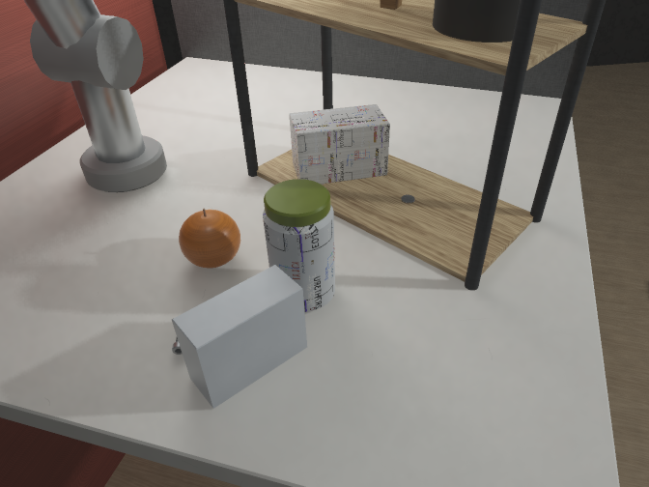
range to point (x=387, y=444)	0.429 m
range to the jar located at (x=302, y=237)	0.479 m
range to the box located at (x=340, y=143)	0.694 m
